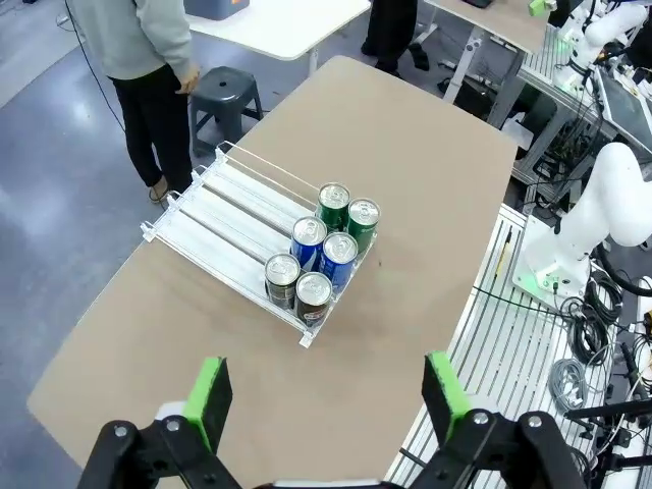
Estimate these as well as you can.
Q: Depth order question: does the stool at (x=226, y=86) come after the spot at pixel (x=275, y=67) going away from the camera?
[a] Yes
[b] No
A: [b] No
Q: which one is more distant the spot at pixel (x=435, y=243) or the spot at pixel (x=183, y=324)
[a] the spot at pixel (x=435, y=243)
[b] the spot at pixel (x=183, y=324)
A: [a] the spot at pixel (x=435, y=243)
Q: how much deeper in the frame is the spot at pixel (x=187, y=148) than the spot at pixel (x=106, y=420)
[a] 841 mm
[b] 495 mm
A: [a] 841 mm
